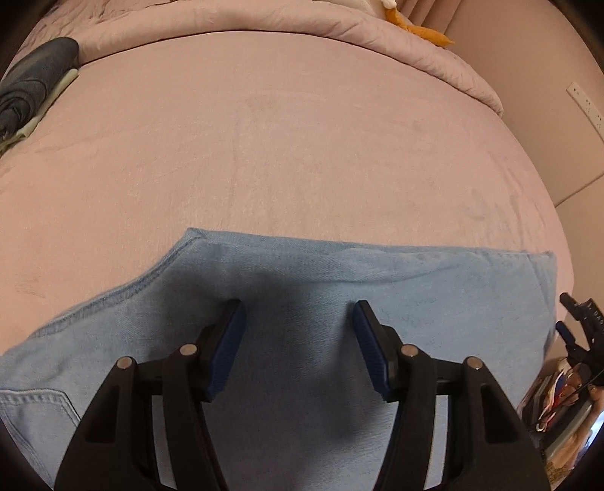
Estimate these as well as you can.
Prompt: What distance separates the point at (274,154) from the camera? Report lengths in mm.
Response: Around 162 millimetres.

Prompt: What distance separates the point at (366,281) from the camera? Report lengths in mm.
Response: Around 128 millimetres.

Prompt: What distance separates the point at (205,212) from the camera? Report lengths in mm.
Response: Around 132 millimetres.

Prompt: What distance separates the point at (143,337) from the camera? Report lengths in mm.
Response: Around 90 millimetres.

Prompt: What distance separates the point at (131,315) from the camera? Report lengths in mm.
Response: Around 92 millimetres.

Prompt: What distance separates the point at (143,244) from the camera? Report lengths in mm.
Response: Around 114 millimetres.

